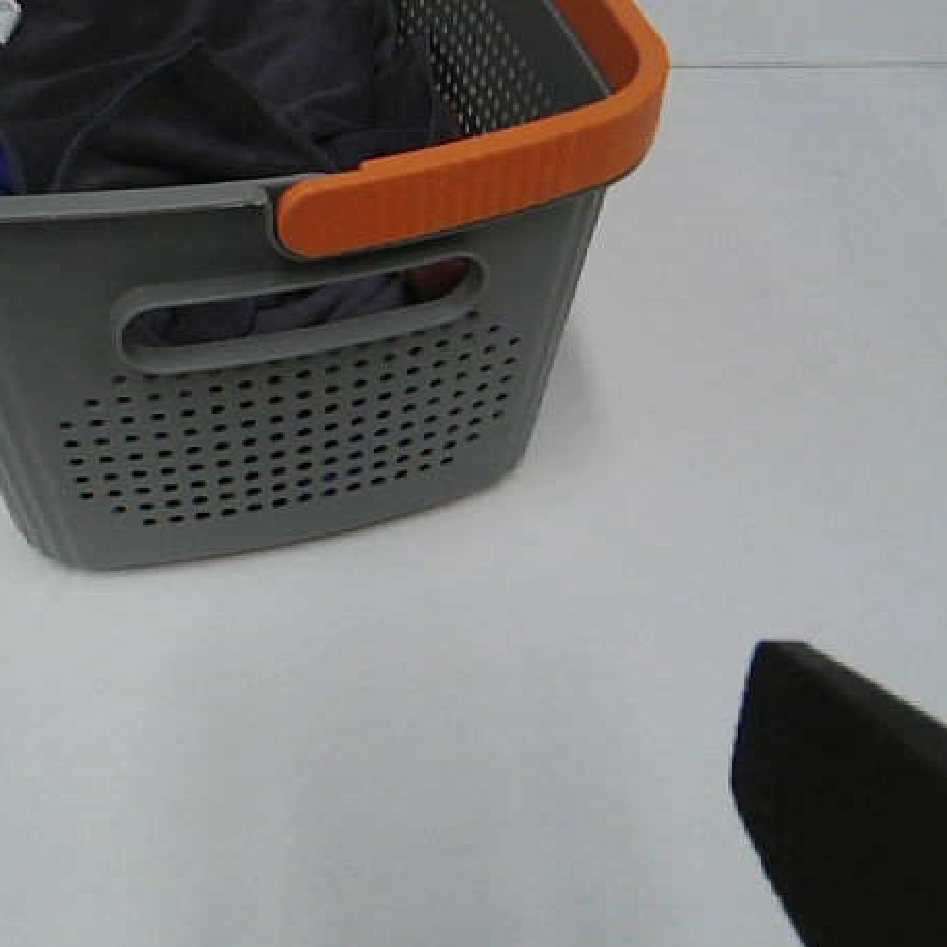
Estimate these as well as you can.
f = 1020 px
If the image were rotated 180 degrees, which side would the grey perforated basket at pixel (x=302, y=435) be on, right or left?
right
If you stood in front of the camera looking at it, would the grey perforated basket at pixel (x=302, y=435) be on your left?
no
